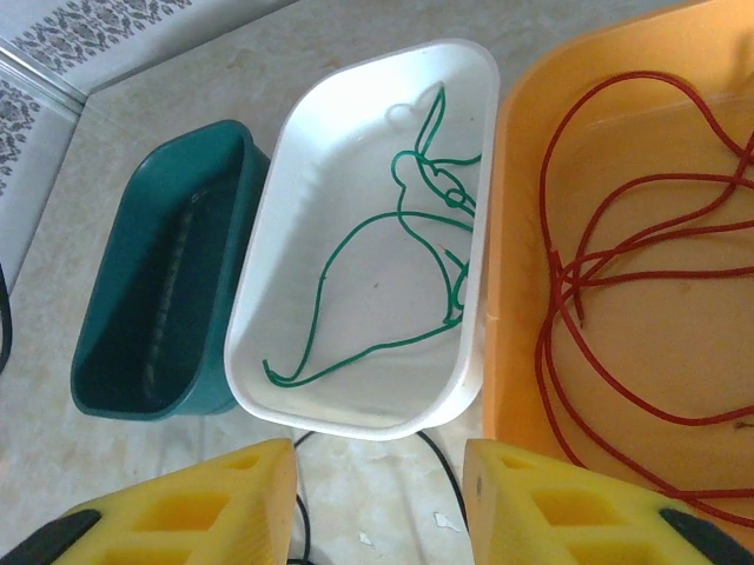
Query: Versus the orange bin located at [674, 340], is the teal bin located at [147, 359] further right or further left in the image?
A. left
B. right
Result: A. left
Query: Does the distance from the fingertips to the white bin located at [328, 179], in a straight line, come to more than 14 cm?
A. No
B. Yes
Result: B. Yes
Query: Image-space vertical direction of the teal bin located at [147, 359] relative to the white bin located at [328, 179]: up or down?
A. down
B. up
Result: A. down
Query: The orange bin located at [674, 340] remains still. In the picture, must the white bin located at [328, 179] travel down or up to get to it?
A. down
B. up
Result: A. down
